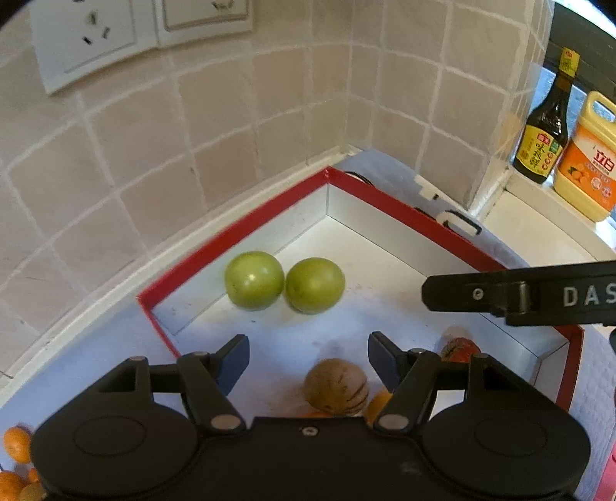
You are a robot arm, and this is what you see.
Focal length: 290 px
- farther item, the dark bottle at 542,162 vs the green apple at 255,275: dark bottle
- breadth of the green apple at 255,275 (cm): 4.9
